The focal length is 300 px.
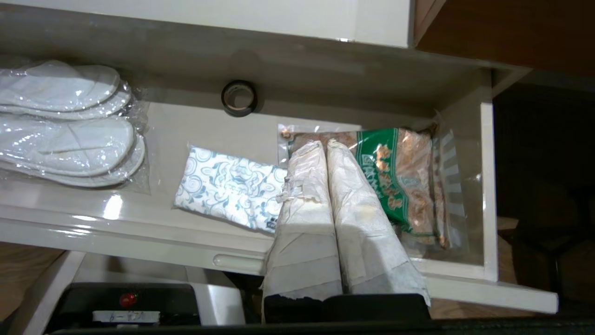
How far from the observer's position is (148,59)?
0.49 meters

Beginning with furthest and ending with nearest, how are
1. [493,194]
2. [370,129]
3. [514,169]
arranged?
[514,169] → [370,129] → [493,194]

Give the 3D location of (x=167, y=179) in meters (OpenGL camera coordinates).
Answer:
(-0.225, -0.017, -0.510)

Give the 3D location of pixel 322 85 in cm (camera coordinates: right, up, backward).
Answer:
(4.0, 14.3, -51.1)

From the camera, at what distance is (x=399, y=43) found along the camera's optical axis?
34.3 centimetres

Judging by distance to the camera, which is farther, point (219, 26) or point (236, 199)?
point (236, 199)

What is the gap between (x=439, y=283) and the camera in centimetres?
28.9

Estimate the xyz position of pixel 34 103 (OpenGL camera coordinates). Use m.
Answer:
(-0.430, 0.107, -0.482)

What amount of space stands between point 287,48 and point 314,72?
0.258ft

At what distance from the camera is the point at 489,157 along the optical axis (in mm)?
387

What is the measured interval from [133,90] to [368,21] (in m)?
0.42

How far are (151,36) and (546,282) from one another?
115.6 centimetres

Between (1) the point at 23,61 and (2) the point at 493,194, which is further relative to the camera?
(1) the point at 23,61

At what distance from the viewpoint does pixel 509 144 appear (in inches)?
37.92

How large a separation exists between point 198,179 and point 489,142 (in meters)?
0.42

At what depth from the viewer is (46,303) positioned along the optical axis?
23.34 inches

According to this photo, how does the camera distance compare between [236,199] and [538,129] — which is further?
[538,129]

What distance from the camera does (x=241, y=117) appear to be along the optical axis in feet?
1.76

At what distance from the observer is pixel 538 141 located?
3.173 ft

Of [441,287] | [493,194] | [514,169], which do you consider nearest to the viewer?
[441,287]

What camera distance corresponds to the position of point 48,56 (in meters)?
0.53

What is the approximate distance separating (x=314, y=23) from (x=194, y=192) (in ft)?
0.98

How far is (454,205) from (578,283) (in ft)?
2.56
